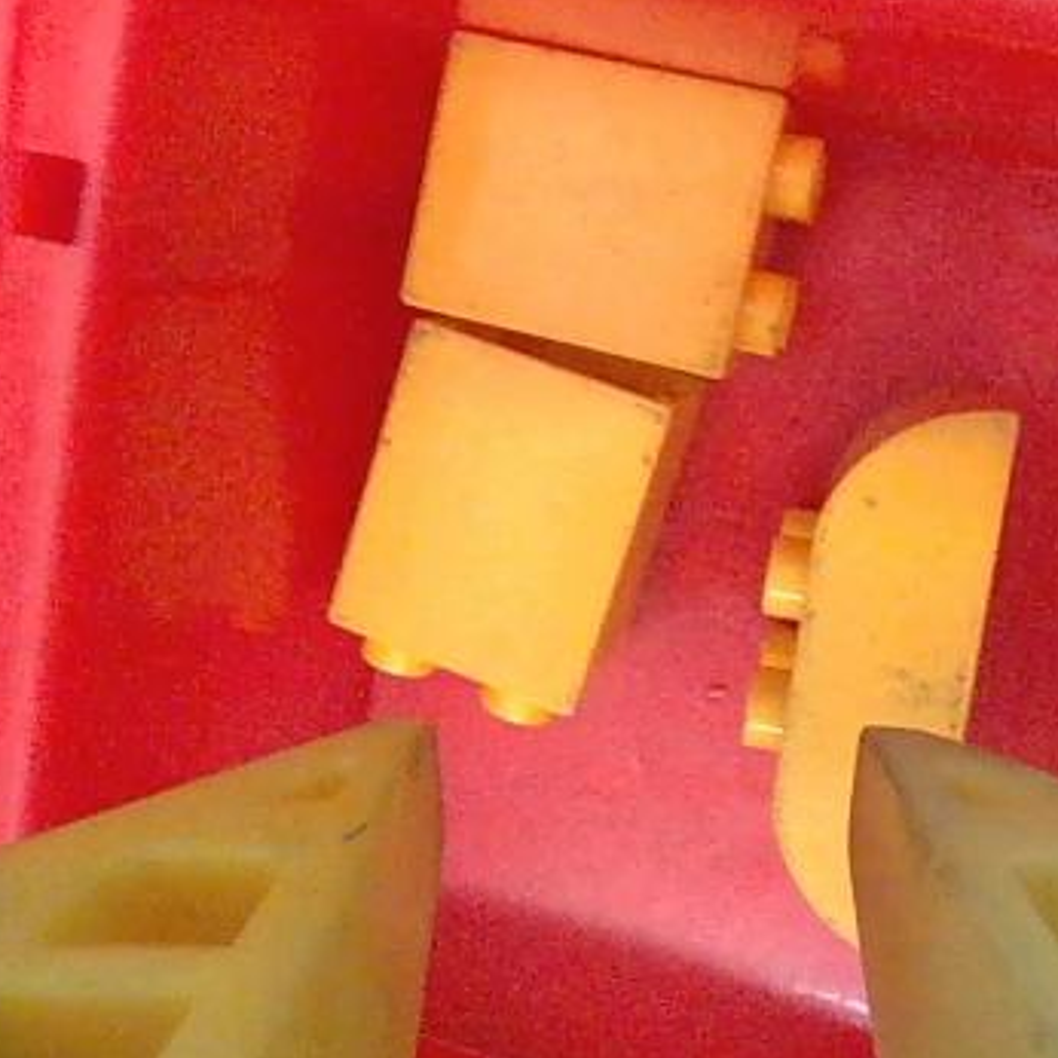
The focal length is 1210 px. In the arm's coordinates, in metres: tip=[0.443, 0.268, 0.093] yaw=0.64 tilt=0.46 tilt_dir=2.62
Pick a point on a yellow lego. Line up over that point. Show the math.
Yellow lego: pixel (509, 515)
Spot straight below the gripper: (748, 577)
Gap right in the picture ≈ -0.024 m
Gap up in the picture ≈ 0.013 m
Picture right, in the arm's axes = (cos(yaw), sin(yaw)) = (cos(0.64), sin(0.64)) = (0.802, 0.597)
Picture up, in the arm's axes = (-sin(yaw), cos(yaw)) = (-0.597, 0.802)
Move = gap right · picture right + gap up · picture up = -0.024 · (0.802, 0.597) + 0.013 · (-0.597, 0.802) = (-0.027, -0.004) m
New position = tip + move = (0.443, 0.268) + (-0.027, -0.004) = (0.416, 0.264) m
Distance to move = √((-0.027)² + (-0.004)²) = 0.027 m
Lined up before the move (within 0.02 m)? 0.027 ≥ 0.02, so no
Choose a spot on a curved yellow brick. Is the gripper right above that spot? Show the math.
Curved yellow brick: pixel (897, 554)
Spot straight below the gripper: (748, 577)
Gap right in the picture ≈ 0.020 m
Gap up in the picture ≈ 0.010 m
Picture right, in the arm's axes = (cos(yaw), sin(yaw)) = (cos(0.64), sin(0.64)) = (0.802, 0.597)
Picture up, in the arm's axes = (-sin(yaw), cos(yaw)) = (-0.597, 0.802)
Move = gap right · picture right + gap up · picture up = 0.020 · (0.802, 0.597) + 0.010 · (-0.597, 0.802) = (0.010, 0.020) m
New position = tip + move = (0.443, 0.268) + (0.010, 0.020) = (0.453, 0.288) m
Distance to move = √(0.010² + 0.020²) = 0.022 m
Lined up (within 0.02 m)? 0.022 ≥ 0.02, so no
